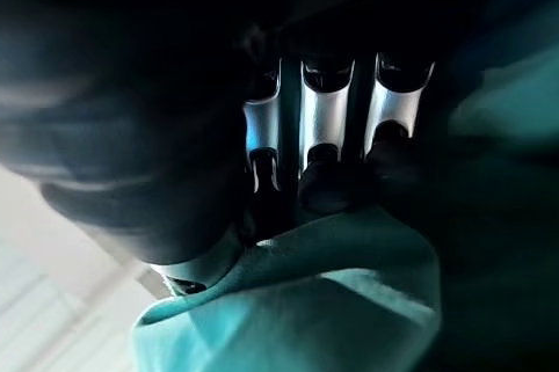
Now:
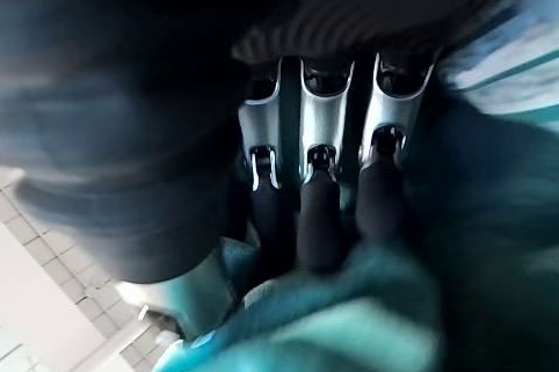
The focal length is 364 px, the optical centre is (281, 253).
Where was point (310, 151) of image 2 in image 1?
on the gripper
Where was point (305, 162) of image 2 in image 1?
on the gripper
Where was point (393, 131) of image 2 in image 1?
on the gripper
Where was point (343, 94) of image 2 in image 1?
on the gripper
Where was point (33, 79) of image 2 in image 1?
on the gripper
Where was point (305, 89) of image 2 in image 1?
on the gripper
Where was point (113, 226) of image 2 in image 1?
on the gripper
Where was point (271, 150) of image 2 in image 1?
on the gripper
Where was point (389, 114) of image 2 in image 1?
on the gripper
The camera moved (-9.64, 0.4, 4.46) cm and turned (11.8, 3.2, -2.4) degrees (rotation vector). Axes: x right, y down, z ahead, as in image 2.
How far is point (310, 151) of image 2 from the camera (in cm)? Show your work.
In image 1: it moves with the camera, so can't triangulate
Depth ≈ 10.0 cm
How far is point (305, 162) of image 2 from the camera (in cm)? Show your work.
In image 1: it moves with the camera, so can't triangulate
Depth ≈ 10.4 cm
